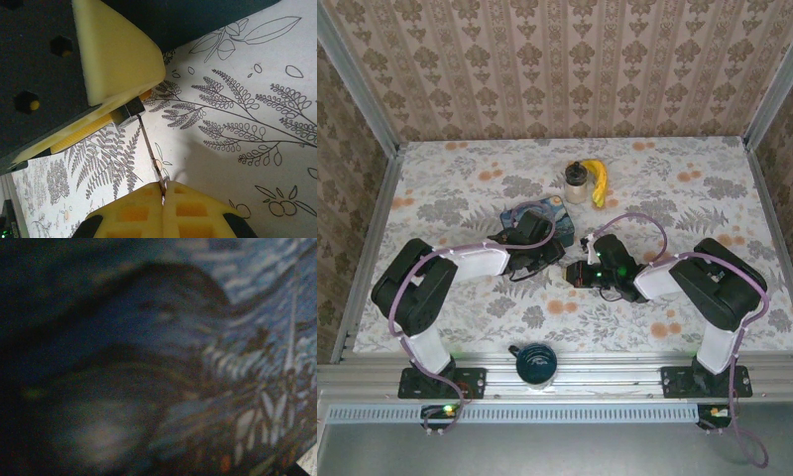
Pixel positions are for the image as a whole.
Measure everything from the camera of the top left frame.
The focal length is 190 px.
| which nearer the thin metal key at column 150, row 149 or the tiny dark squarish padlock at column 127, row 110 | the tiny dark squarish padlock |
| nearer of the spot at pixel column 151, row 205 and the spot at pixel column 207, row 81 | the spot at pixel column 151, row 205 |
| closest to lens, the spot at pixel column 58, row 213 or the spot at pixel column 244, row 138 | the spot at pixel column 244, row 138 |
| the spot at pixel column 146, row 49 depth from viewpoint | 82 mm |
